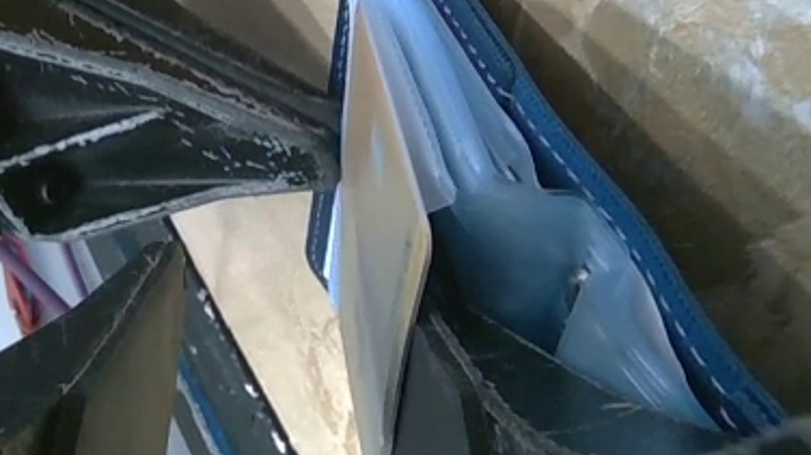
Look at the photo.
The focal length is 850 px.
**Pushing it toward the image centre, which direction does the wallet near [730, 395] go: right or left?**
left

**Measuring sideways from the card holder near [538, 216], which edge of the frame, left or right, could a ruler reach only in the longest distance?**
left

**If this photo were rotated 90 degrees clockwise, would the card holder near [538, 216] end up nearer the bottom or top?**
bottom

